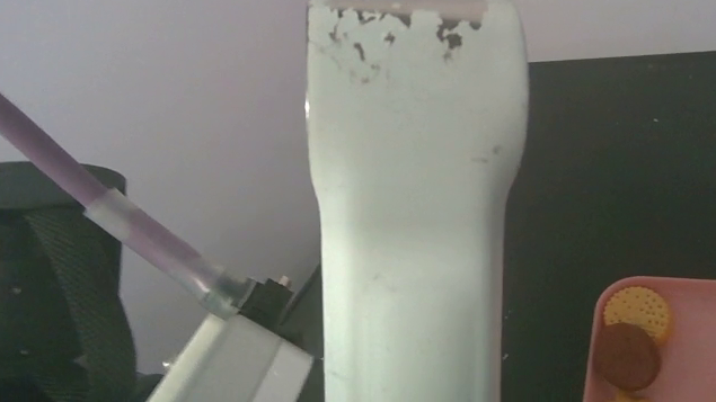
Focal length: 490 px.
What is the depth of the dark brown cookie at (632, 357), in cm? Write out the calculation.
Physical span: about 4.4 cm
Opposite edges: (593, 357), (660, 357)
Span in pixels = 660 - 593 = 67 px
Distance from the camera = focal length * physical span / span in pixels = 490 * 4.4 / 67 = 32.2 cm
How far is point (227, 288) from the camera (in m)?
0.12
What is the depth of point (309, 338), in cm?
53.6
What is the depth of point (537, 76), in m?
0.68
